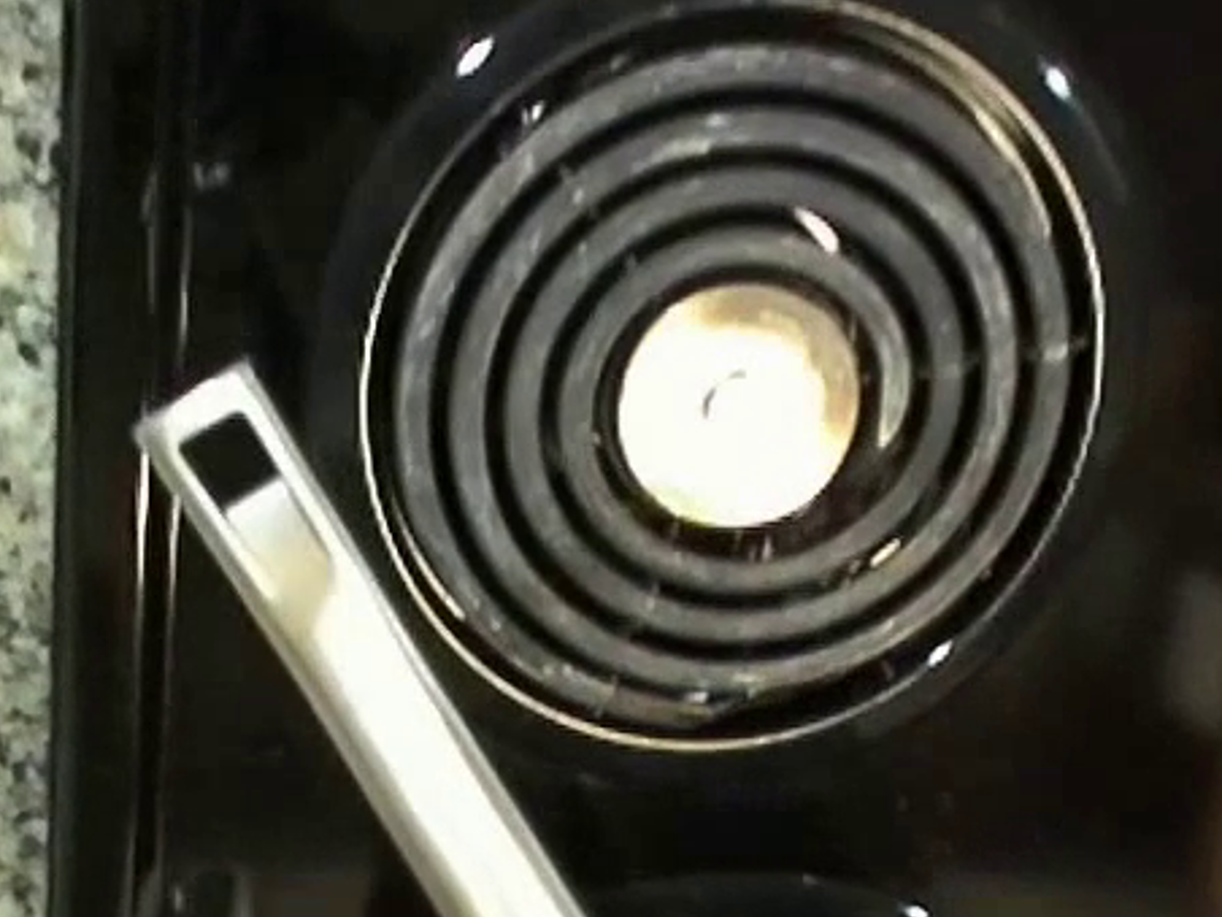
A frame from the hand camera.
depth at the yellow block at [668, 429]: No yellow block in this image.
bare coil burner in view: Yes.
